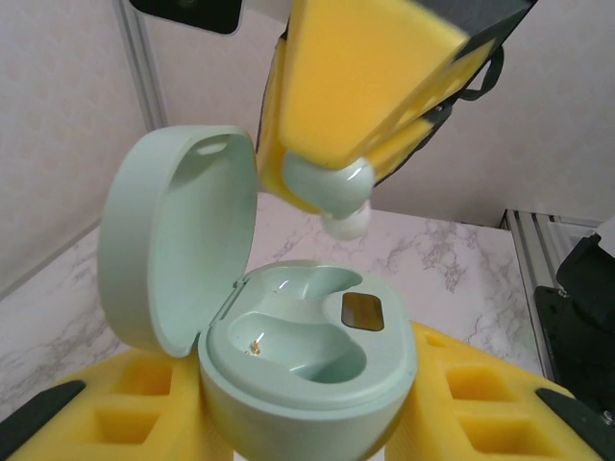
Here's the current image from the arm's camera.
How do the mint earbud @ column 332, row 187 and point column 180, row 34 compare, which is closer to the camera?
The mint earbud @ column 332, row 187 sits closer.
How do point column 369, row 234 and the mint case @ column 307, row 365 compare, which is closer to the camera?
The mint case @ column 307, row 365 sits closer.
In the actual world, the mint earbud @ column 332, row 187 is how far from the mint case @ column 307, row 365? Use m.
Roughly 0.036 metres in a straight line.
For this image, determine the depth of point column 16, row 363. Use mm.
That's 438 millimetres.
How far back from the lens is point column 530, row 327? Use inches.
Around 18.8 inches.
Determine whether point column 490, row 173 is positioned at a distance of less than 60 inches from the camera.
yep
